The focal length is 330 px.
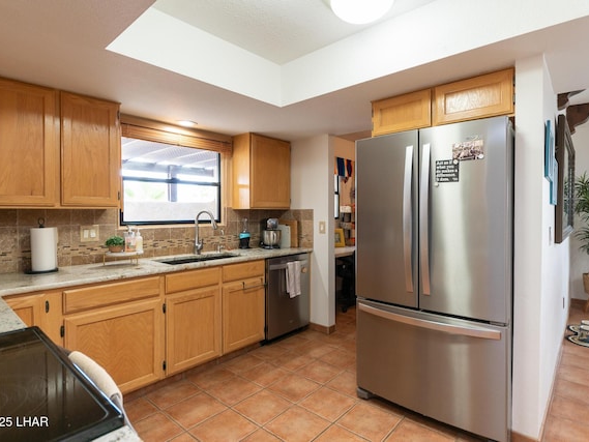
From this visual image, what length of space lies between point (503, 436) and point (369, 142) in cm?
185

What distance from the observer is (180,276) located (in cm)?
262

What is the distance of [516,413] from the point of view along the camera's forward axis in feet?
5.98

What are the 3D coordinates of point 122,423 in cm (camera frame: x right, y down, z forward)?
(-34, 40, 67)

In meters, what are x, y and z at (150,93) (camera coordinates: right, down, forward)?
(-1.01, -0.90, 2.38)

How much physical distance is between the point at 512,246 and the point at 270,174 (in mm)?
2469

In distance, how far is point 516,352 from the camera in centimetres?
183

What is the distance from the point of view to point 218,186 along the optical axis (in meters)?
3.70

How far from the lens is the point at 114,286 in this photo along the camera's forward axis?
2.25 m

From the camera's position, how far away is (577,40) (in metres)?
1.60

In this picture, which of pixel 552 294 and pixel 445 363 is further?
pixel 552 294

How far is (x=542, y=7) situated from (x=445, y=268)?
4.40 feet

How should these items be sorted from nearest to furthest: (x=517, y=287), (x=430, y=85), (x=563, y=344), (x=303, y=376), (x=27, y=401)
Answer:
(x=27, y=401)
(x=517, y=287)
(x=430, y=85)
(x=303, y=376)
(x=563, y=344)

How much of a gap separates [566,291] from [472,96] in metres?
2.89

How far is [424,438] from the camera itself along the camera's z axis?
6.33 ft

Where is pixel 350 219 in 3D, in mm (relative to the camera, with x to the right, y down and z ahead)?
(917, -18, 5410)

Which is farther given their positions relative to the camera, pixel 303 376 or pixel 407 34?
pixel 303 376

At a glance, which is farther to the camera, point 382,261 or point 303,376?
point 303,376

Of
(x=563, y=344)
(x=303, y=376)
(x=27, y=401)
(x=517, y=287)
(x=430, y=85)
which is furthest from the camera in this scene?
(x=563, y=344)

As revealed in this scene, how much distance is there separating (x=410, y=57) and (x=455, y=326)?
1.56 metres

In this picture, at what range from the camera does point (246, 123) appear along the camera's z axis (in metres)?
3.16

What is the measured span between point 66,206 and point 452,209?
253cm

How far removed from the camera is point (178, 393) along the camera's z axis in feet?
8.17
